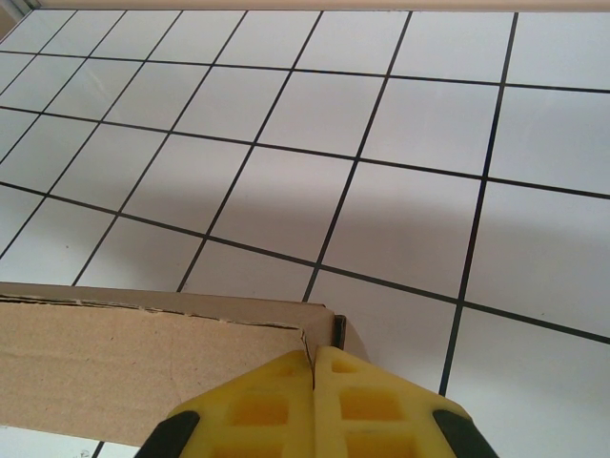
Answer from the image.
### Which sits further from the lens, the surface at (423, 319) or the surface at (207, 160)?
the surface at (207, 160)

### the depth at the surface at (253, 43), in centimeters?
42.7 centimetres

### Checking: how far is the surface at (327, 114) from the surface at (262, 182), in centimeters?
9.1 centimetres

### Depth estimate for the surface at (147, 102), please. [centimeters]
41.9 centimetres

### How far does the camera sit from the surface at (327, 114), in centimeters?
34.9 centimetres

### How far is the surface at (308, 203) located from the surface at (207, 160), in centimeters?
11.5 centimetres

